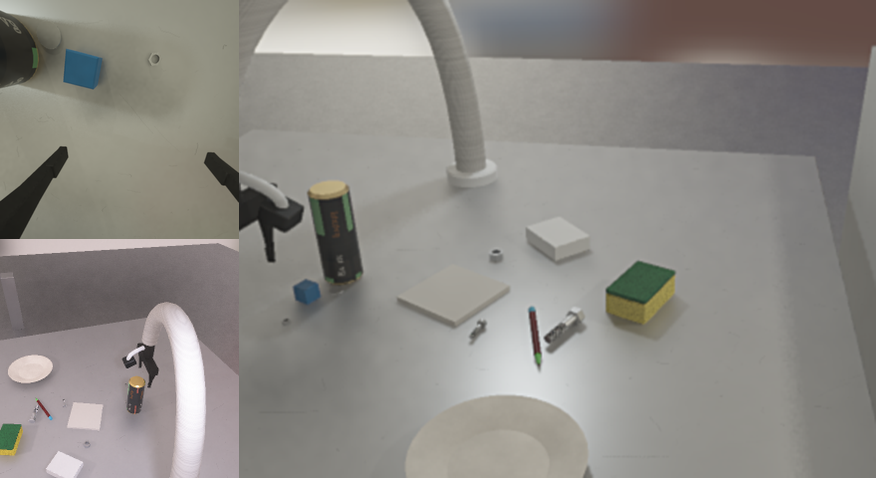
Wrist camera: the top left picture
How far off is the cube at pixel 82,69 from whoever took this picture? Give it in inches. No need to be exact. It's 4 inches away.
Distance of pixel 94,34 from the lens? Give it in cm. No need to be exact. Around 11 centimeters.
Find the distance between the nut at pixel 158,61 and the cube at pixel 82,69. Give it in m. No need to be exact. That's roughly 0.06 meters.
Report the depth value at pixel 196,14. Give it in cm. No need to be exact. About 10 centimeters.
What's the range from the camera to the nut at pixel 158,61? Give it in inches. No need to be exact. Looks like 4 inches.
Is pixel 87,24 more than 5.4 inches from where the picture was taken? No.
